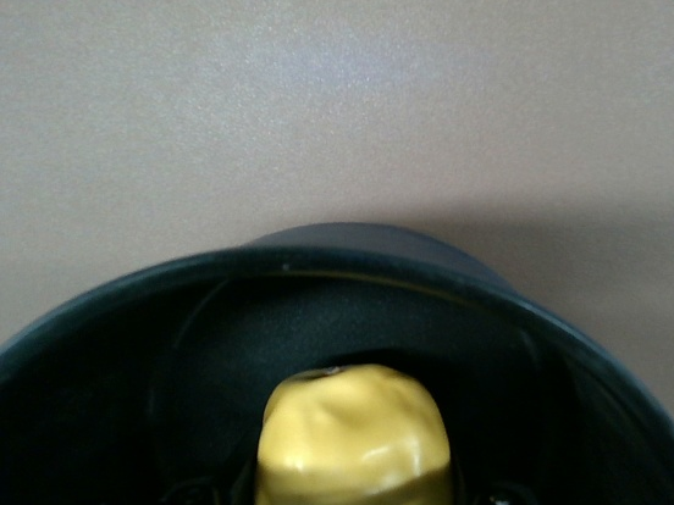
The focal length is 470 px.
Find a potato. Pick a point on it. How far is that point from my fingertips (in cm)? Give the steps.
Where the fingertips would meet: at (362, 454), depth ≈ 16.4 cm
Potato: at (355, 464), depth ≈ 12.0 cm
Forward = object depth − fingertip depth = 12.0 − 16.4 = -4.4 cm
Right of the fingertips ≈ 0.1 cm
Down from the fingertips ≈ -1.3 cm
Distance = √(forward² + right² + down²) = √((-4.4)² + 0.1² + (-1.3)²) = 4.6 cm
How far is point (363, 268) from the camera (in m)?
0.078
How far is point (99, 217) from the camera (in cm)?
16.3
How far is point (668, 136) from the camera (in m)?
0.154
